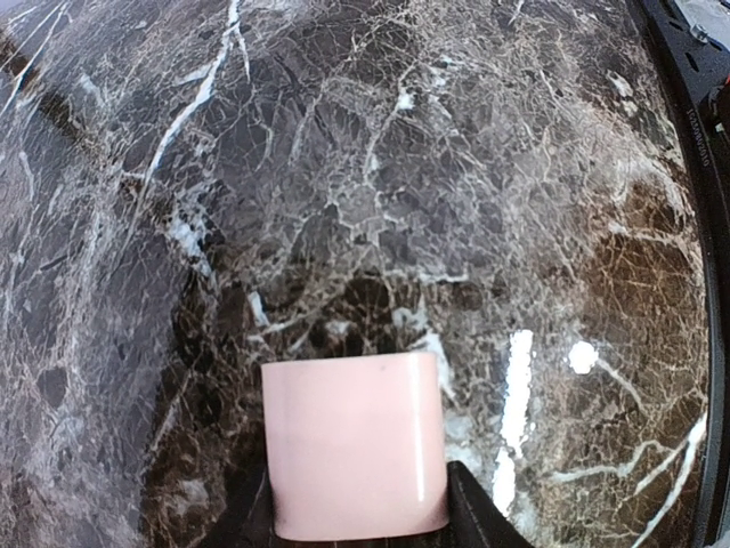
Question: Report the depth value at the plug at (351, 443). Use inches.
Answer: 3.1in

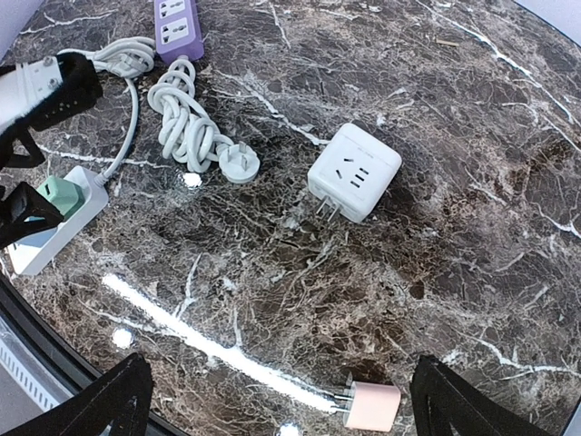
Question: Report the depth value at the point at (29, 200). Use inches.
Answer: 6.3in

